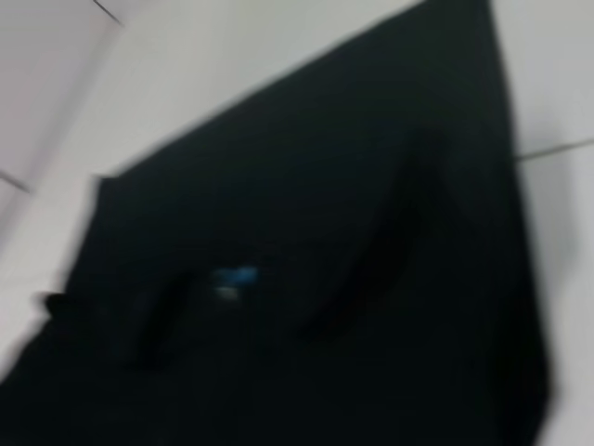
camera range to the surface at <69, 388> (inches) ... 20.0
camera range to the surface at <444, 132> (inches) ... 15.8
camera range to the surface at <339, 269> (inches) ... 15.2
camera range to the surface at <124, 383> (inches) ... 18.4
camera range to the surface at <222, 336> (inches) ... 16.7
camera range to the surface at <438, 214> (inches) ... 14.5
